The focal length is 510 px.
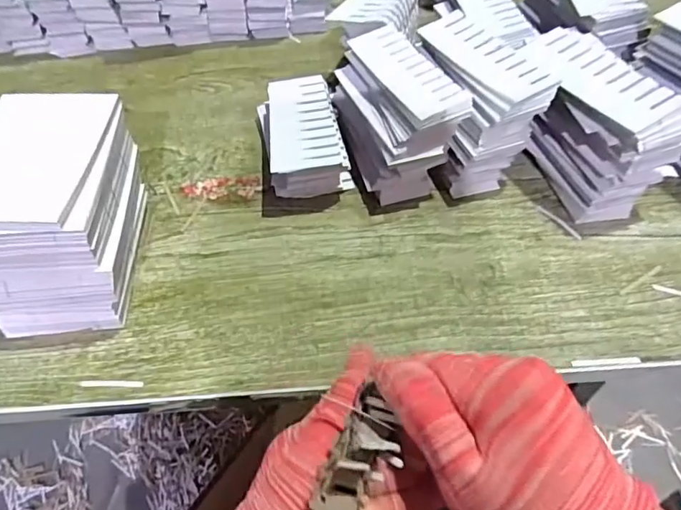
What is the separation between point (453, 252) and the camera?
0.373 m

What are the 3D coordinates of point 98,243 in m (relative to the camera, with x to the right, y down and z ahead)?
(-0.141, -0.007, 0.288)

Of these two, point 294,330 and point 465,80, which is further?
point 465,80

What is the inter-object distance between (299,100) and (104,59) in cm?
27.1

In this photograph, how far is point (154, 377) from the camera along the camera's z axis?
0.315 meters

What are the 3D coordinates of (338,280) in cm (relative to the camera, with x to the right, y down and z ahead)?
(-0.2, 1.8, 36.1)

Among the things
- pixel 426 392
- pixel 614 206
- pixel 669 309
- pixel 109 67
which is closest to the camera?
pixel 426 392

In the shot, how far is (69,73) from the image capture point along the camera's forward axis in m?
0.524

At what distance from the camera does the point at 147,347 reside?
328 mm

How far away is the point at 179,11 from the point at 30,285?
1.182 feet

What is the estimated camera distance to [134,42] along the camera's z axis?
547 mm

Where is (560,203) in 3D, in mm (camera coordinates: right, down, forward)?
(164, -39, 403)

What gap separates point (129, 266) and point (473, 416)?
24.7 centimetres

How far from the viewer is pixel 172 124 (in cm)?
47.0

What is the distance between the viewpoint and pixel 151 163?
17.22 inches

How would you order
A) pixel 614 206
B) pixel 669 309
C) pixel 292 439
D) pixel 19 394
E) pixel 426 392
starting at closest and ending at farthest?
1. pixel 426 392
2. pixel 292 439
3. pixel 19 394
4. pixel 669 309
5. pixel 614 206

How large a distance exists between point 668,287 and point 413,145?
7.47 inches

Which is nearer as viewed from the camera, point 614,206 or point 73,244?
point 73,244

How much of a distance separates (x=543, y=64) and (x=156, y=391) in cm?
34.3

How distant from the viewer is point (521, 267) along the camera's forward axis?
367 mm

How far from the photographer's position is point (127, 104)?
48.7 cm

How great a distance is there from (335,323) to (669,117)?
24.2 cm

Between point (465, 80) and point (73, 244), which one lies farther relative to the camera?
point (465, 80)
